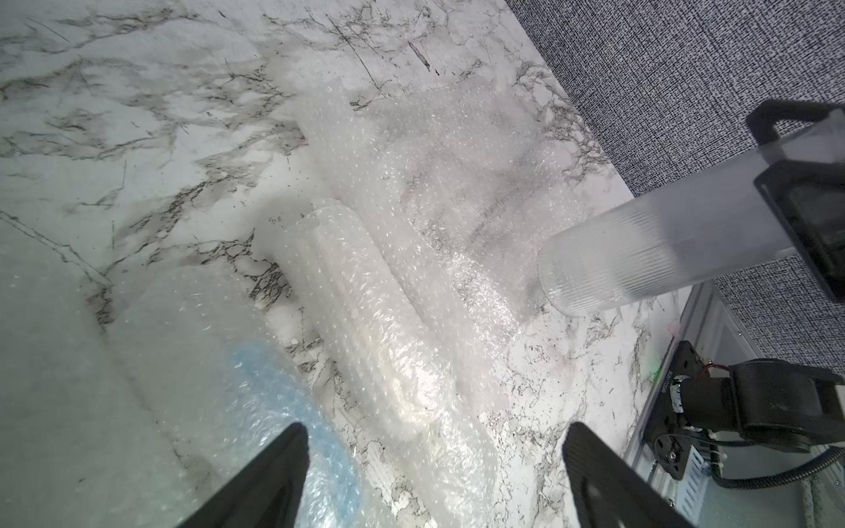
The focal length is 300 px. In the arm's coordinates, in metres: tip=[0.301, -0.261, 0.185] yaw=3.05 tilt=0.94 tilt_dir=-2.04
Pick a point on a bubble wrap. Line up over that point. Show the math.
Bubble wrap: pixel (195, 345)
Spot straight below the gripper: (337, 411)
Gap right in the picture ~ -0.094 m
Gap up in the picture ~ 0.038 m
Picture right, in the arm's axes = (cos(yaw), sin(yaw)) = (cos(3.05), sin(3.05)) = (-0.996, 0.091)
Picture up, in the arm's axes = (-sin(yaw), cos(yaw)) = (-0.091, -0.996)
Move = gap right * picture right + gap up * picture up = -0.094 * (-0.996, 0.091) + 0.038 * (-0.091, -0.996) = (0.090, -0.046) m
Target = tip + move = (0.301, -0.261) + (0.090, -0.046) = (0.391, -0.307) m
Distance to move = sqrt(0.090**2 + (-0.046)**2) = 0.101 m
Lined up already (within 0.02 m)? 0.101 >= 0.02, so no
